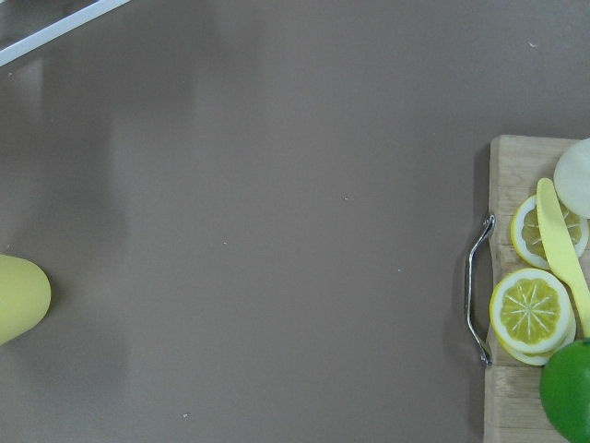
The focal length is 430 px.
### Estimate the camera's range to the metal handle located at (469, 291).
33.1 centimetres.

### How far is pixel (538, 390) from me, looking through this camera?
31.2 centimetres.

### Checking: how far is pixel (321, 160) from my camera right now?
33.9 centimetres.

